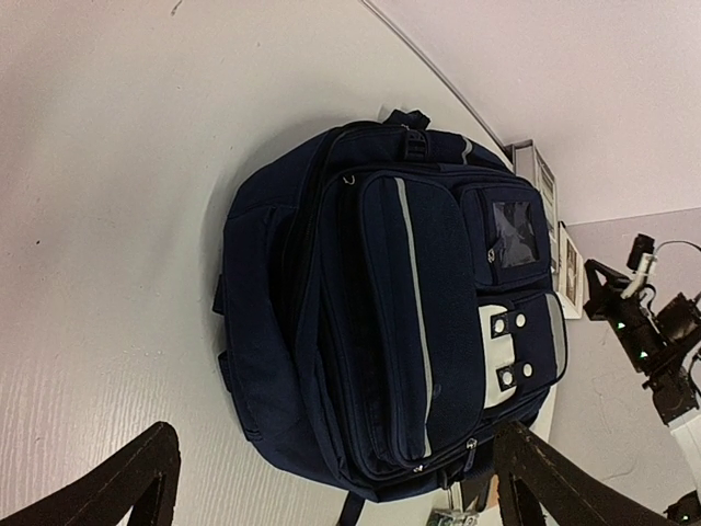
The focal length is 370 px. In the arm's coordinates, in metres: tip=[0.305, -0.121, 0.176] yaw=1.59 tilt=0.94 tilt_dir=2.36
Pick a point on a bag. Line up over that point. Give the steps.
Bag: pixel (374, 358)
Where the gripper would land: (157, 365)
Gap right in the picture ≈ 0.120 m
Gap up in the picture ≈ 0.006 m
Picture right, in the arm's axes = (cos(yaw), sin(yaw)) = (cos(1.59), sin(1.59)) = (-0.019, 1.000)
Picture up, in the arm's axes = (-sin(yaw), cos(yaw)) = (-1.000, -0.019)
Move = gap right * picture right + gap up * picture up = 0.120 * (-0.019, 1.000) + 0.006 * (-1.000, -0.019) = (-0.008, 0.120) m
Target = tip + move = (0.305, -0.121) + (-0.008, 0.120) = (0.297, -0.001) m
Length of the move = sqrt((-0.008)^2 + 0.120^2) = 0.120 m
Already lined up (within 0.02 m)? 0.120 >= 0.02, so no
